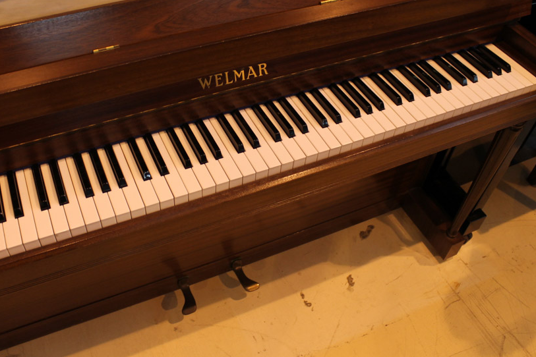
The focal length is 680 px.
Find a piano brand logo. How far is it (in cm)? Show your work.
Location: (233, 76)
Endpoints: (200, 83), (266, 68)
Span in pixels = √((266 − 200)² + (83 − 68)²) = 68 px
True span ≈ 12.8 cm
Depth = focal length × true span / span in pixels = 680 × 12.8 / 68 = 128.0 cm
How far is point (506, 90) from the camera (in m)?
1.410
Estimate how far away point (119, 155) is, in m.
1.260
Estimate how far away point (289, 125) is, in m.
1.311
